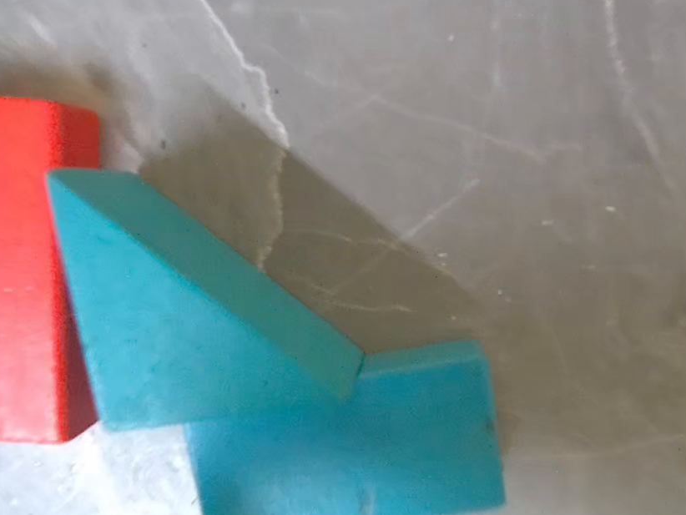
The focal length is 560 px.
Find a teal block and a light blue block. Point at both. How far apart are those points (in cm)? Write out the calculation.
Teal block: pixel (390, 457), depth ≈ 10.7 cm
Light blue block: pixel (200, 343), depth ≈ 9.3 cm
Offset across the image ≈ 3.9 cm
Depth offset = 10.7 − 9.3 = 1.4 cm
Straight-line distance = √(offset across the image² + depth offset²) = √(3.9² + 1.4²) = 4.1 cm
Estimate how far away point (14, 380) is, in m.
0.107
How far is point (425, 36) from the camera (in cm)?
11.2
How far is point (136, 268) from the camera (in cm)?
9.2
